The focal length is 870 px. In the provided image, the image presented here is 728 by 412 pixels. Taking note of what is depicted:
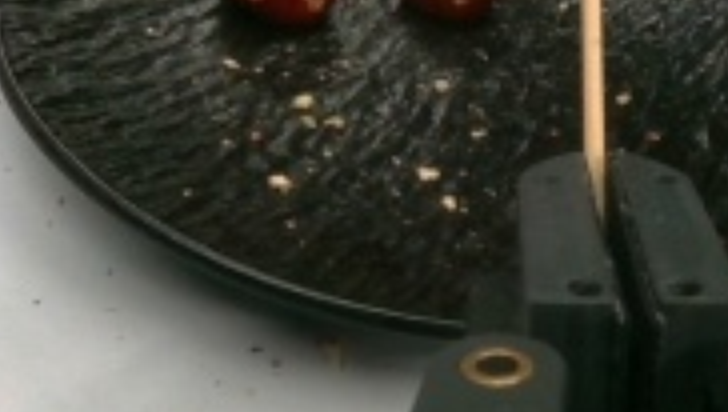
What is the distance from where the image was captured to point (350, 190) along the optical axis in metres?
0.185

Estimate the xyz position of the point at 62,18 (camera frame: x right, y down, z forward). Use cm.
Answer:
(-6.4, -4.1, 20.0)

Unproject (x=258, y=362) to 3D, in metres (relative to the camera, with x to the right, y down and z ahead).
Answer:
(-0.019, 0.029, 0.167)

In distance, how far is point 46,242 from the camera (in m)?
0.181

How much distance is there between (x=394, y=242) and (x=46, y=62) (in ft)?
0.261

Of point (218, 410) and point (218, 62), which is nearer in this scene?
point (218, 410)

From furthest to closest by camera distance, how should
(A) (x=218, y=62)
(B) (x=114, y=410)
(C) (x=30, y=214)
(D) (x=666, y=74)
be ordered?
(D) (x=666, y=74) → (A) (x=218, y=62) → (C) (x=30, y=214) → (B) (x=114, y=410)

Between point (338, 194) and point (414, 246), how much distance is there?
0.021m

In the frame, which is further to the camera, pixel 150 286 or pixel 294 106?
pixel 294 106

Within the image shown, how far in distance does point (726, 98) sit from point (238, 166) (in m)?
0.132

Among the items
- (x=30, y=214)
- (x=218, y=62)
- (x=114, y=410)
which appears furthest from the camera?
(x=218, y=62)

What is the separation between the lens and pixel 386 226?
17.7 cm

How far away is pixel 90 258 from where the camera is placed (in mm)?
179

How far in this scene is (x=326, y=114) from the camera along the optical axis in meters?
0.203

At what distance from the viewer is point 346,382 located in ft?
0.543

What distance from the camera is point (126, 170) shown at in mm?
167

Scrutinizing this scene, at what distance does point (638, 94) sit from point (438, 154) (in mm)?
66

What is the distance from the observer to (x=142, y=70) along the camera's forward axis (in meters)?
0.199

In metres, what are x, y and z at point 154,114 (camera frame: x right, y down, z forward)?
(-0.042, -0.019, 0.188)

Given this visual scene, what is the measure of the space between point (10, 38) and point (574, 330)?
15.2cm

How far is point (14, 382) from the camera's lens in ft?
0.521

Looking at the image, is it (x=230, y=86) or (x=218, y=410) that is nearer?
(x=218, y=410)

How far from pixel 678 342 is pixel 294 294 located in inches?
3.55
